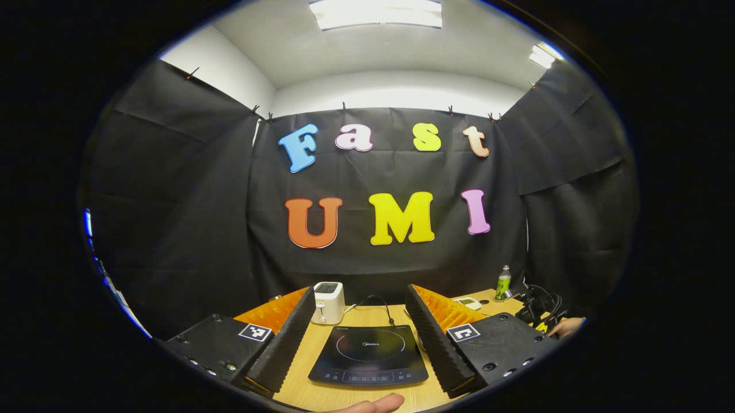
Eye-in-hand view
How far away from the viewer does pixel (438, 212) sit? ~37.4 inches
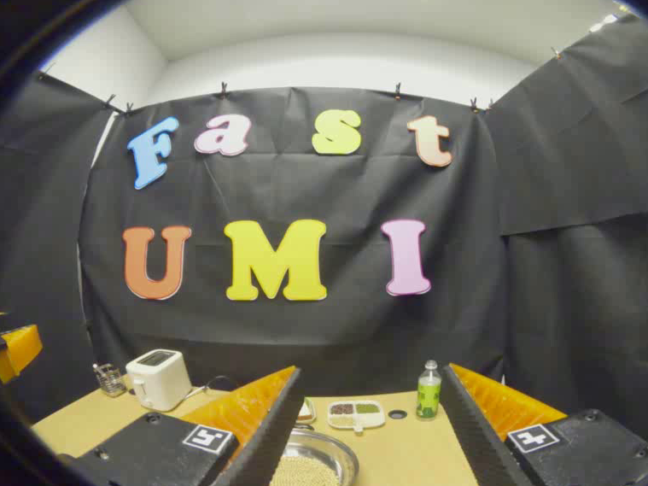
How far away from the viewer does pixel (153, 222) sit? ~36.7 inches
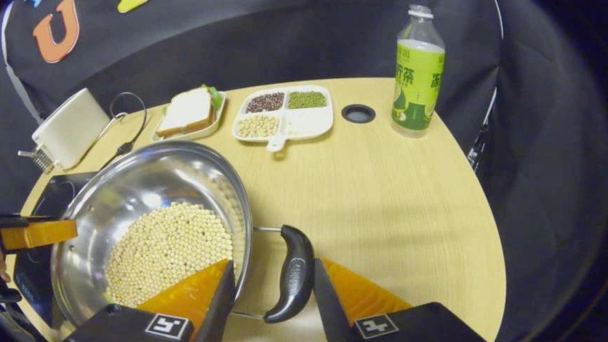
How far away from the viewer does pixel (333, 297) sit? ~3.8 inches
